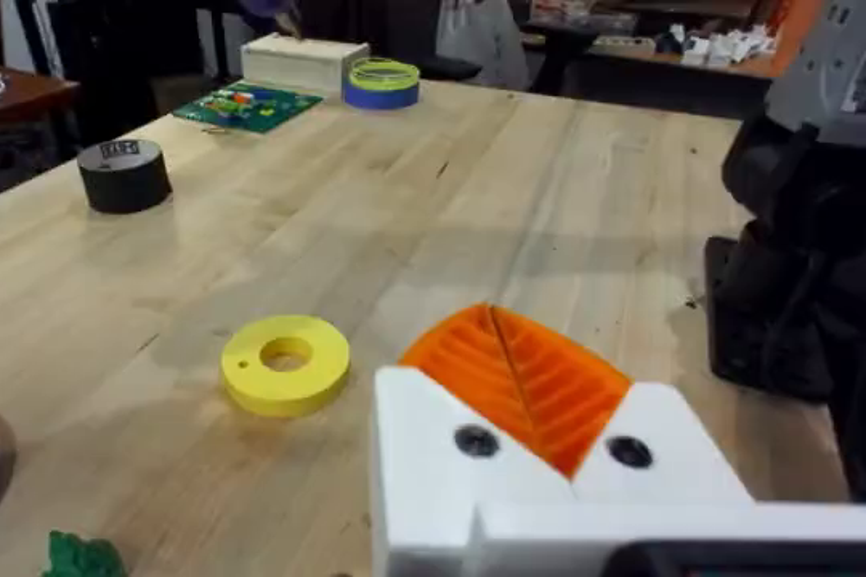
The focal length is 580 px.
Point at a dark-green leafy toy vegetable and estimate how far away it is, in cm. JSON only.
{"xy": [90, 553], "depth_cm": 28.0}
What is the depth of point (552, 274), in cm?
51.3
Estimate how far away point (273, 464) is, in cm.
35.2
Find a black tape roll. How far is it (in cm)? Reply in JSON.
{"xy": [122, 167], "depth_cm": 59.8}
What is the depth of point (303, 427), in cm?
37.5
